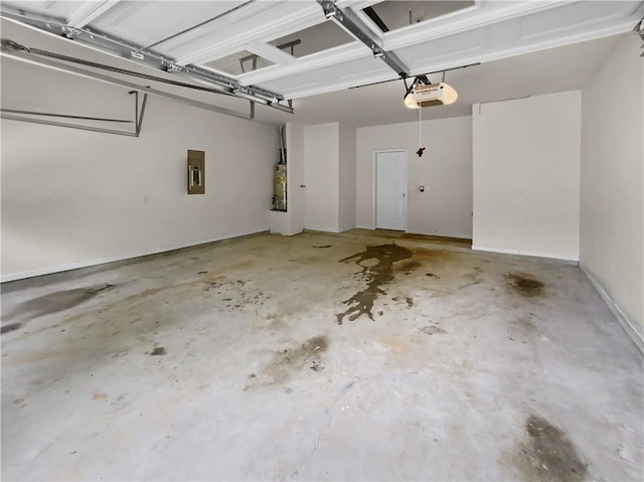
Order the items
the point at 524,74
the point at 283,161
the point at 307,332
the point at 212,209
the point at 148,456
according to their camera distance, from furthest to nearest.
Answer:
the point at 283,161, the point at 212,209, the point at 524,74, the point at 307,332, the point at 148,456

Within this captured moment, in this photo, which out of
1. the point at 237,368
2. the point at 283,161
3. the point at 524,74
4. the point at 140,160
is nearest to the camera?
the point at 237,368

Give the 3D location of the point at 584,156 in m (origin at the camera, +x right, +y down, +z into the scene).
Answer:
(3.88, -1.25, 4.66)

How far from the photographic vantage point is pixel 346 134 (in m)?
7.77

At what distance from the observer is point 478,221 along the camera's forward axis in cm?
580

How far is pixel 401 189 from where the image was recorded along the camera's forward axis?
7844mm

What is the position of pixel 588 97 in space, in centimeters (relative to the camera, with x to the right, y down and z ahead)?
(377, -204, 447)

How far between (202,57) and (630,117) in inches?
163

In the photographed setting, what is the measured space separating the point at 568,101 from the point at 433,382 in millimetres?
5207

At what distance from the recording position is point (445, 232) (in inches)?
289

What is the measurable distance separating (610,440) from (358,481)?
1314 mm

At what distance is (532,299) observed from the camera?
3.51m

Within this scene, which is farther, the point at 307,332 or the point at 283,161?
the point at 283,161

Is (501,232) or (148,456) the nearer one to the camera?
(148,456)

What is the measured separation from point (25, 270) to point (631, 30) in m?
6.92

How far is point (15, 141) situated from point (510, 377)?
19.2 feet

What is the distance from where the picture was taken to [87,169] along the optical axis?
15.2 feet

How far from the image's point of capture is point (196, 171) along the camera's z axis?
20.1ft

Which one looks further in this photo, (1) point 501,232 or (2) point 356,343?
(1) point 501,232

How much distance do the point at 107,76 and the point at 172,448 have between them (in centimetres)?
436

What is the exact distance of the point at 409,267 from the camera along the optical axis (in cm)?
488

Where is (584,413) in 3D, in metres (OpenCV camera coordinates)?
(1.48, 0.97, 1.78)

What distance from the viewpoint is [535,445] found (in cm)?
156
